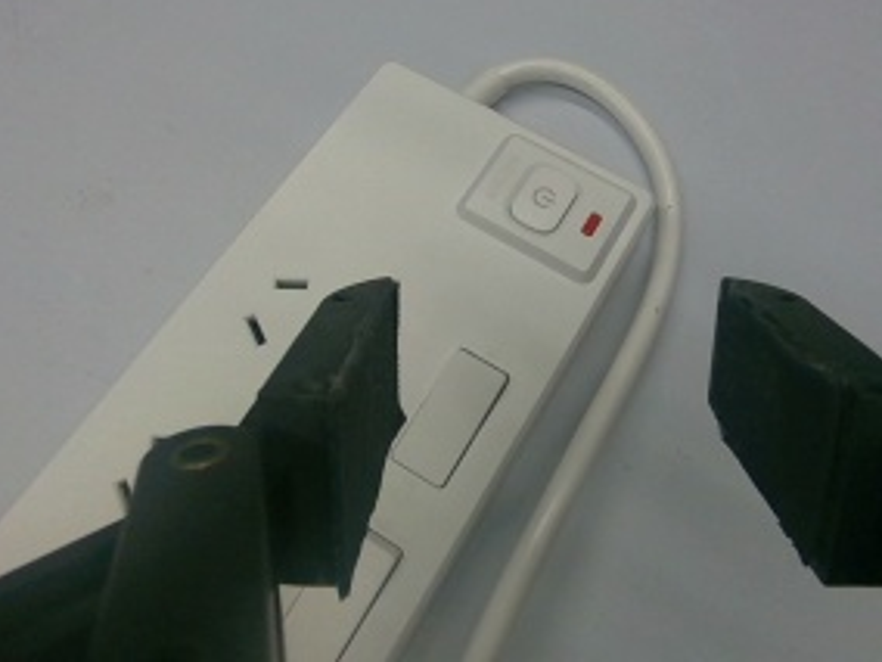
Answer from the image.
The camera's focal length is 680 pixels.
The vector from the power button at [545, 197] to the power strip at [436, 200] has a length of 3 centimeters.
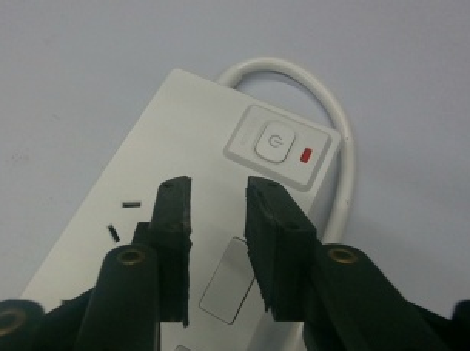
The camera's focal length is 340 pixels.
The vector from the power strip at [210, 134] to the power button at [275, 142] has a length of 3 centimeters.
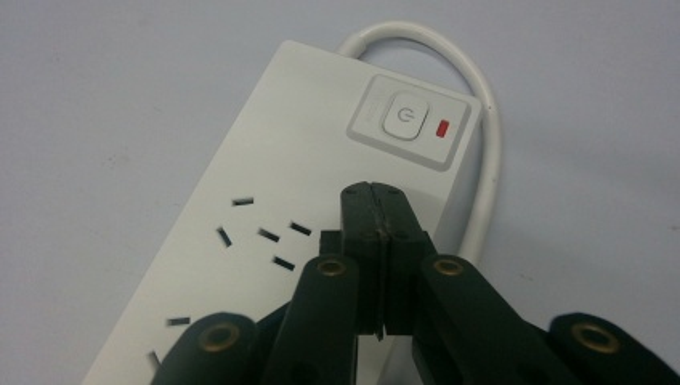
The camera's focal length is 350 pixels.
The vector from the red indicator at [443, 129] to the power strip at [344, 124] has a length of 4 centimeters.
